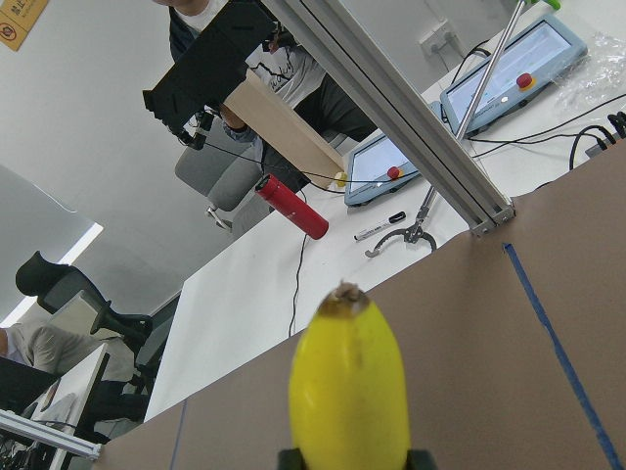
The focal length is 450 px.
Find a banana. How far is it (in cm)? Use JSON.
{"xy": [348, 413], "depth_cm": 13.0}
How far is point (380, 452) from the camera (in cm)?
13.0
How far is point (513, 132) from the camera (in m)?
0.932
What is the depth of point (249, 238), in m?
1.589
